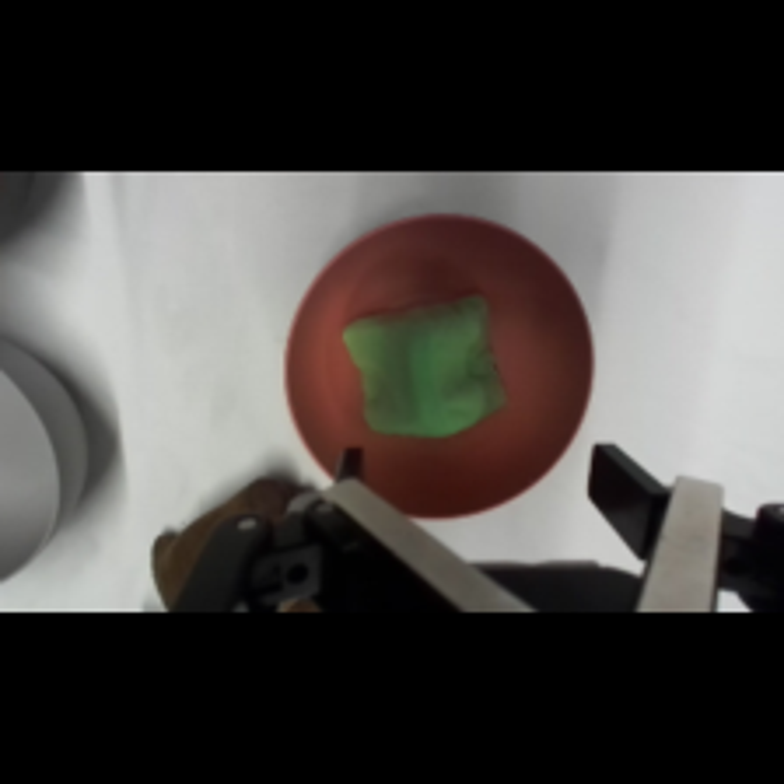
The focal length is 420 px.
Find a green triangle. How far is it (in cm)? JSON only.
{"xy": [421, 369], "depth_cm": 24.7}
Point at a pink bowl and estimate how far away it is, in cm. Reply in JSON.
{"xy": [533, 288], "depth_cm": 24.2}
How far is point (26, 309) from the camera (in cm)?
27.9
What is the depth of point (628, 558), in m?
0.33
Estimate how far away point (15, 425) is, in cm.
29.5
